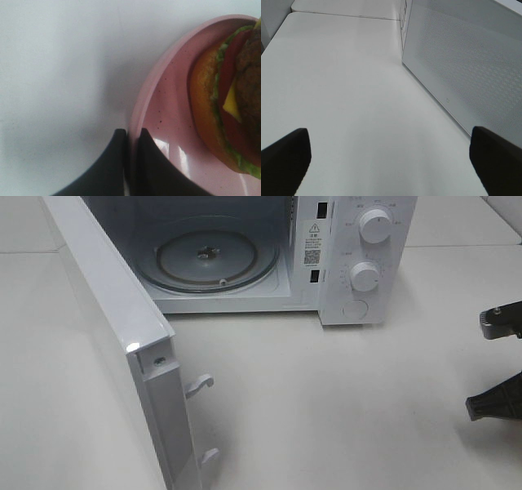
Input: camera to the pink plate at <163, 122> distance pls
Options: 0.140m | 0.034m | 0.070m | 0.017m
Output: 0.140m
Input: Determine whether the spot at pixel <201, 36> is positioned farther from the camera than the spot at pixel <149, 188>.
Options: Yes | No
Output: Yes
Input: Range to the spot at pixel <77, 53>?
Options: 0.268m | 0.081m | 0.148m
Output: 0.148m
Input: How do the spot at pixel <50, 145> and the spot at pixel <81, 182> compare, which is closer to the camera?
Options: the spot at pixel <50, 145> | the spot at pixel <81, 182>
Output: the spot at pixel <81, 182>
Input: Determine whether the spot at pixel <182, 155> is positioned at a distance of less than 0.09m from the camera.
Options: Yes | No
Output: No
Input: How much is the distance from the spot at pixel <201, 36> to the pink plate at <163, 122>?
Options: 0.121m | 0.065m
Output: 0.065m
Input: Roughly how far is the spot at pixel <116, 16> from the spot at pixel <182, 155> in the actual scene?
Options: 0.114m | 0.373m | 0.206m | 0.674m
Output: 0.114m
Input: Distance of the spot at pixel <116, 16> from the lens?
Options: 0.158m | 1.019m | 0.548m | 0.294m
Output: 0.158m
